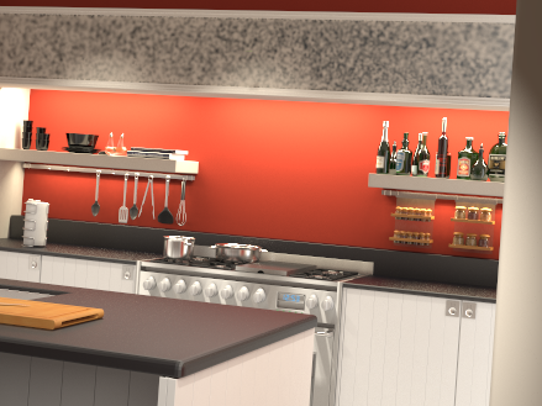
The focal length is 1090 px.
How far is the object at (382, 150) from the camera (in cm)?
677.2
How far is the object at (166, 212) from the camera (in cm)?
753.6
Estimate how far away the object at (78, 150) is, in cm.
762.6
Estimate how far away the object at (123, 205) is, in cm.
766.2
